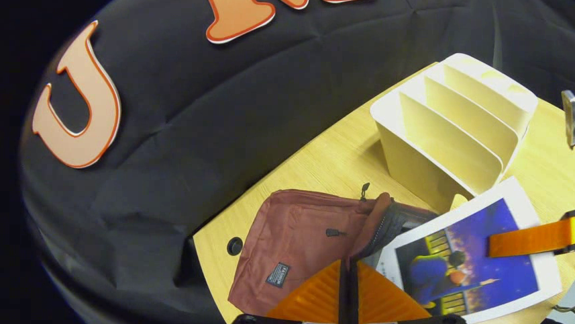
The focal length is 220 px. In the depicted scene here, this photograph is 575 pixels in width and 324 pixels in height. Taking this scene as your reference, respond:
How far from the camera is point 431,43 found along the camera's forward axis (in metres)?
0.507

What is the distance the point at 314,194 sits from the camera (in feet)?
1.250

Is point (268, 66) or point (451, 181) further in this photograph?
point (268, 66)

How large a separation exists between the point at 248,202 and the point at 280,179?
11.5cm

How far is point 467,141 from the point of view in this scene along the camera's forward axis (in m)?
0.252

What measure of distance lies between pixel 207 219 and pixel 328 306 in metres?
0.598

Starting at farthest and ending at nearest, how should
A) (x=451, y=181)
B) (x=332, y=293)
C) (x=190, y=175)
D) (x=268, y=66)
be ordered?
(x=190, y=175), (x=268, y=66), (x=451, y=181), (x=332, y=293)

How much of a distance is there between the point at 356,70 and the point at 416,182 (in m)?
0.353

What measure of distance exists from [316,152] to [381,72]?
1.084 ft

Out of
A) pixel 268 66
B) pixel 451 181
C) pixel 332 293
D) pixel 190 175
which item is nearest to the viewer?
pixel 332 293

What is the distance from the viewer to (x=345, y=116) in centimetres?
62.7

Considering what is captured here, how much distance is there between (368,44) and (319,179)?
41.0 centimetres

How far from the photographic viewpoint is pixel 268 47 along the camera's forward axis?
13.40 inches

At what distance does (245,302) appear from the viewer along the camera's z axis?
286mm

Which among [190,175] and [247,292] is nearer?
[247,292]

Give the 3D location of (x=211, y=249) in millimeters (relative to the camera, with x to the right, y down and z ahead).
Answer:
(-230, 266, 535)

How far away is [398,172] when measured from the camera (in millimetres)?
385

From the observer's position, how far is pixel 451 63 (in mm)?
344

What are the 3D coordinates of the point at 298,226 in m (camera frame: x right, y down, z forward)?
(0.016, 0.129, 0.364)

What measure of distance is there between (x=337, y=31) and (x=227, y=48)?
23.5cm

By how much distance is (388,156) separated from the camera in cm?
37.5

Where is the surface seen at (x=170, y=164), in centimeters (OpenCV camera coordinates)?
(-24.9, 0.0, 40.2)
